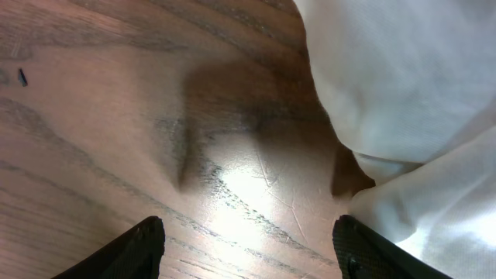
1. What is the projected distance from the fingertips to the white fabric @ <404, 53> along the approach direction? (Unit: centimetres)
1.7
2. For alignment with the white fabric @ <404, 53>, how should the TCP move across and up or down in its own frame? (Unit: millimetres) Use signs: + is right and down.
52, -62
